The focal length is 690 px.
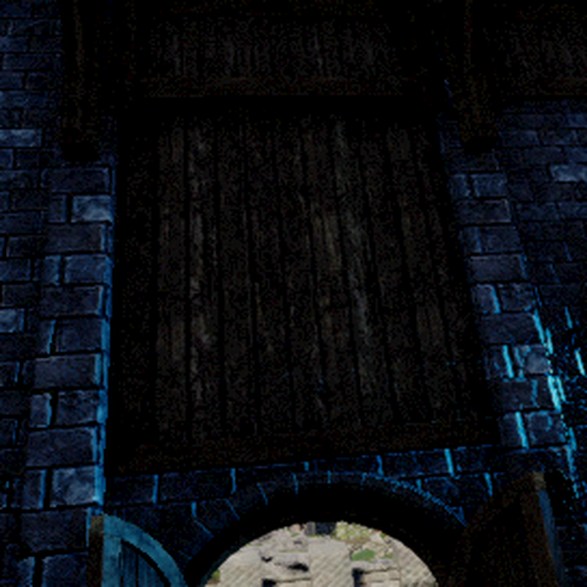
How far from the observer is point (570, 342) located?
481 centimetres

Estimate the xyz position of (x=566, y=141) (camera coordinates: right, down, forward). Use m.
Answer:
(2.32, -1.28, 5.62)

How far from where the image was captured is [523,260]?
5.02 meters

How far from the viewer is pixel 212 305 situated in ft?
16.2

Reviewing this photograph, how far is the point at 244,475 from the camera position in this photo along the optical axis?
14.6 feet

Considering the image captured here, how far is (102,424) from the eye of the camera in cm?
444

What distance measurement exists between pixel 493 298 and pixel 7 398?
330 centimetres

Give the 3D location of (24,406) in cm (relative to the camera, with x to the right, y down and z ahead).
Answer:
(-165, 71, 451)

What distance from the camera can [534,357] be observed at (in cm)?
468

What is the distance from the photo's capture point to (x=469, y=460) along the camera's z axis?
4.52 metres

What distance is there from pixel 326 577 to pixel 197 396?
2032 cm

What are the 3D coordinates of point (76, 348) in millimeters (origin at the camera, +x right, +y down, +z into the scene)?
(-1370, 355, 4614)

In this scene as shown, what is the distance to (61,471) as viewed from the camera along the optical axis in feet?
14.0

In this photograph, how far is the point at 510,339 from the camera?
186 inches
